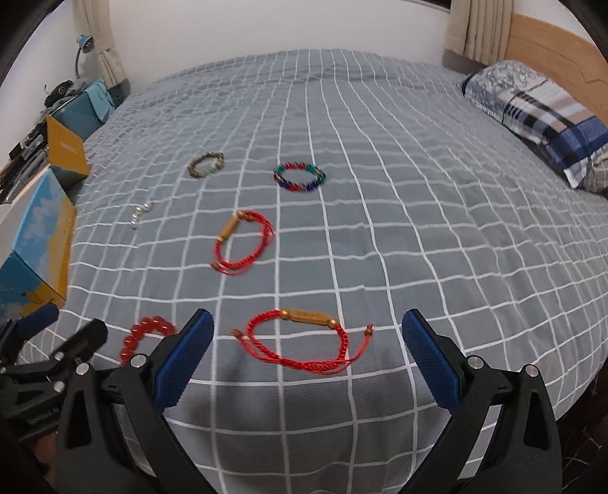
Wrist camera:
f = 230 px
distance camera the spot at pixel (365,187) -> 27.3 cm
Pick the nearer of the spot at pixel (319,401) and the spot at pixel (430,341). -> the spot at pixel (430,341)
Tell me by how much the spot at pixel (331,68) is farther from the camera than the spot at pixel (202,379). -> 54.7 cm
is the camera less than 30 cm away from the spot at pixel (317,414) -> yes
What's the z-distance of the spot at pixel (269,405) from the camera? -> 13.1 cm
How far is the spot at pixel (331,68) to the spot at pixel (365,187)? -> 72.6 cm
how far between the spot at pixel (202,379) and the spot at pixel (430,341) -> 15.4 cm
